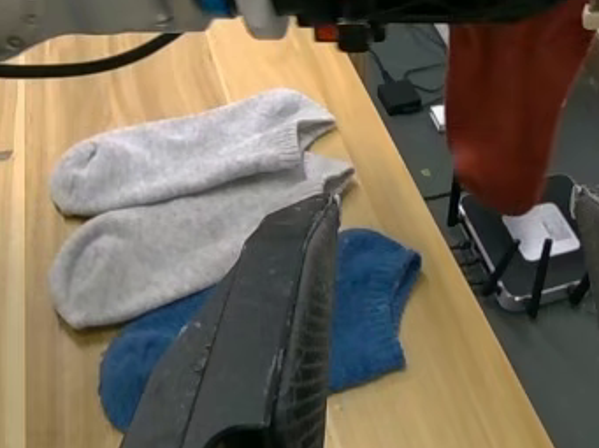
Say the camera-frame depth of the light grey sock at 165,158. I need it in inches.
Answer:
Depth: 18.3 inches.
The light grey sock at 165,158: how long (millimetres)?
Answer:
It measures roughly 189 millimetres.
